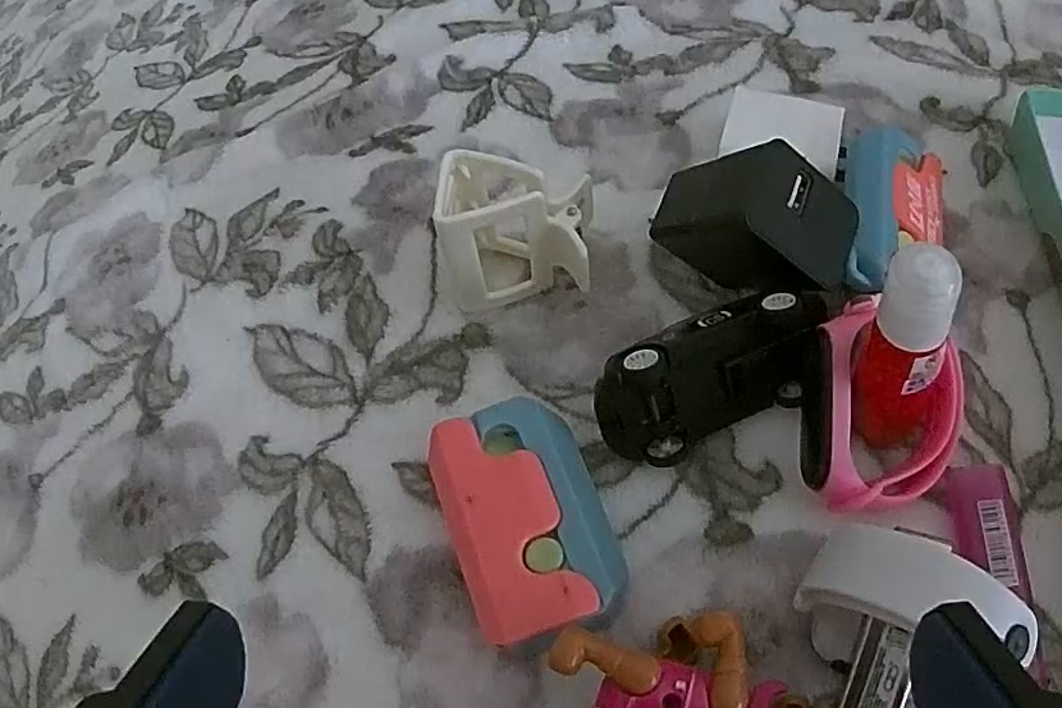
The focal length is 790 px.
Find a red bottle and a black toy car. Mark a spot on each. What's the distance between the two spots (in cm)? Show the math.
Red bottle: pixel (900, 361), depth: about 19.1 cm
Black toy car: pixel (737, 361), depth: about 22.3 cm
Difference in the image plane: about 3.7 cm
Depth difference = 22.3 - 19.1 = 3.2 cm
Total distance = sqrt(difference in the image plane^2 + depth difference^2) = sqrt(3.7^2 + 3.2^2) = 4.9 cm
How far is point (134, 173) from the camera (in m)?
0.356
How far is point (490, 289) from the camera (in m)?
0.271
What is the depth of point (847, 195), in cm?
24.3
